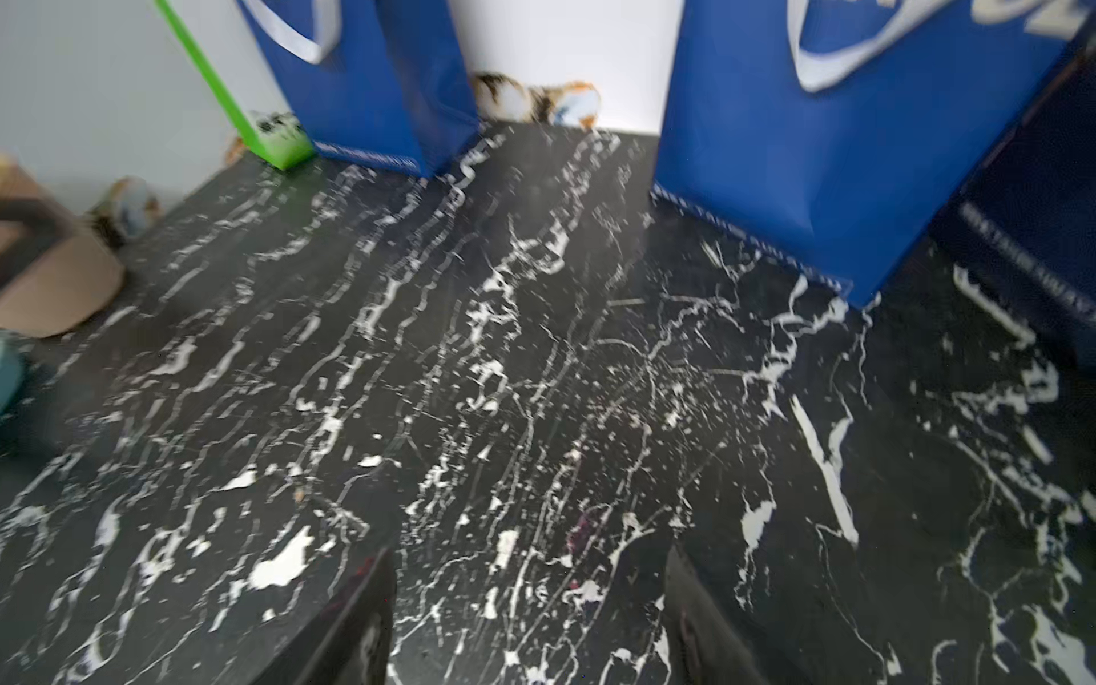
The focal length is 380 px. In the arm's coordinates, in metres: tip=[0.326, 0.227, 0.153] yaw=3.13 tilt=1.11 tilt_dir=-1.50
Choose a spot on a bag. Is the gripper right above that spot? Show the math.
Bag: pixel (839, 110)
Where the gripper would land: (575, 612)
Offset right in the image ≈ 0.173 m
Offset up in the image ≈ 0.218 m
Image right, in the arm's axes = (cos(yaw), sin(yaw)) = (cos(3.13), sin(3.13)) = (-1.000, 0.012)
Image up, in the arm's axes = (-sin(yaw), cos(yaw)) = (-0.012, -1.000)
Move = offset right × image right + offset up × image up = 0.173 × (-1.000, 0.012) + 0.218 × (-0.012, -1.000) = (-0.176, -0.216) m
Goal = tip + move = (0.326, 0.227) + (-0.176, -0.216) = (0.150, 0.011) m
Distance to move = √((-0.176)² + (-0.216)²) = 0.279 m
Lined up (within 0.02 m)? 0.279 ≥ 0.02, so no
